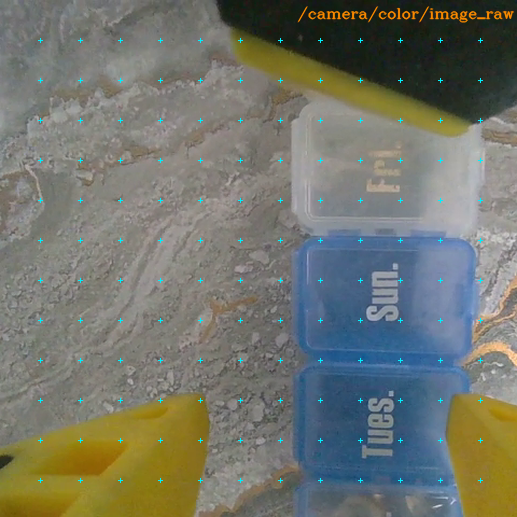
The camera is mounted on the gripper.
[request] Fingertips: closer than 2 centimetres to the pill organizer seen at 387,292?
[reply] No.
